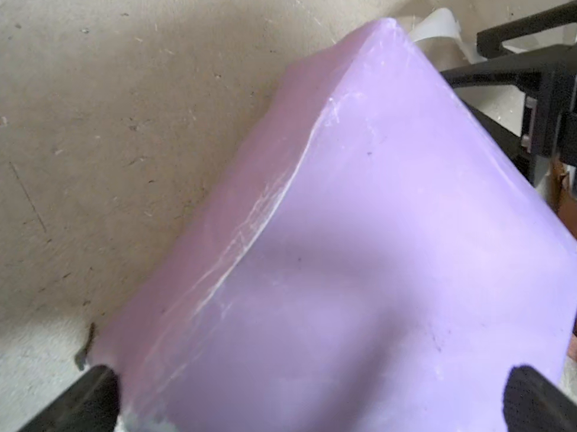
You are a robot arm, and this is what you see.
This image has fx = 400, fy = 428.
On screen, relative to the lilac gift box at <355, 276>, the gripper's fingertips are lower.
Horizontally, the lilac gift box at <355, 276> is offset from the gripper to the right.
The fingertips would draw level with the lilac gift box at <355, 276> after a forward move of 0.028 metres.
